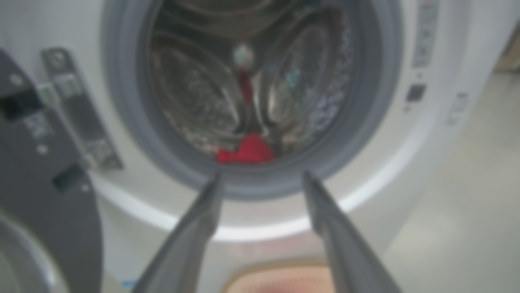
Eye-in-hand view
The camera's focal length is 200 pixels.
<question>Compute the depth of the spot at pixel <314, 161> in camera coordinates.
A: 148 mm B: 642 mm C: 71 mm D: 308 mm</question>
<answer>D</answer>
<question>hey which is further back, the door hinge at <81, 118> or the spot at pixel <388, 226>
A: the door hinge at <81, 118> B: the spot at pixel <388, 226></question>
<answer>B</answer>
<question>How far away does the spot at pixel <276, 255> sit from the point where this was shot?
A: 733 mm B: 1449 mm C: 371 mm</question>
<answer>C</answer>
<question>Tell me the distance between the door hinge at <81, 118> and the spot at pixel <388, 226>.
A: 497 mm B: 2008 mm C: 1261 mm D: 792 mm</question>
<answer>A</answer>
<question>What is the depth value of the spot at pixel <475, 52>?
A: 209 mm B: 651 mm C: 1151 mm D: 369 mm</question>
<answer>A</answer>
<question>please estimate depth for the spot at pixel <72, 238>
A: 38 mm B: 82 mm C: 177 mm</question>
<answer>C</answer>
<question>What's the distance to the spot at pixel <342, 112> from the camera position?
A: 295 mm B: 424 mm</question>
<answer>A</answer>
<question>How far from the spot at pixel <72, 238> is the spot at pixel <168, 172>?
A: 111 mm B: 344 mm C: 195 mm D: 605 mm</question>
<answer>A</answer>
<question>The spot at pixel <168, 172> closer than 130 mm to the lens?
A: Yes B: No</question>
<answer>B</answer>
